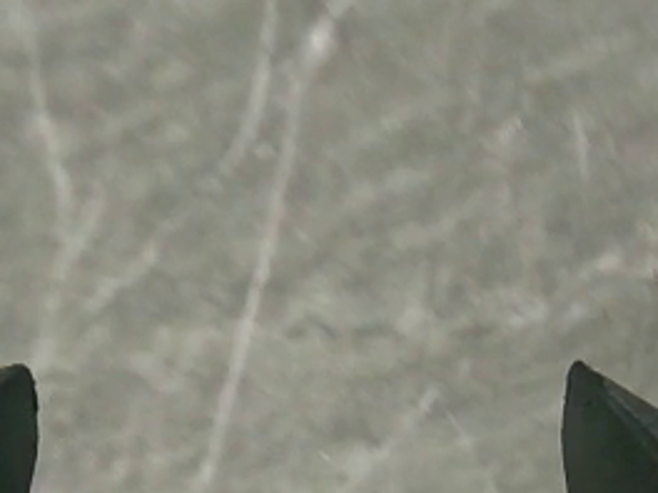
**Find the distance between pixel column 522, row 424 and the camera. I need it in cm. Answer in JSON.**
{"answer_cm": 31.9}

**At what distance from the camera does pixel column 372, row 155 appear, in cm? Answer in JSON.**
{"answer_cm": 38.9}

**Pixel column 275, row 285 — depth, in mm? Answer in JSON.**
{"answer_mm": 386}

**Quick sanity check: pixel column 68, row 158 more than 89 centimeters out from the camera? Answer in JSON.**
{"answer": false}

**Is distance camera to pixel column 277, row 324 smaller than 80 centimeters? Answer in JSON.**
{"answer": true}

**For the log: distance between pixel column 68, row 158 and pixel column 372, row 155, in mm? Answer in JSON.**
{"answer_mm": 163}

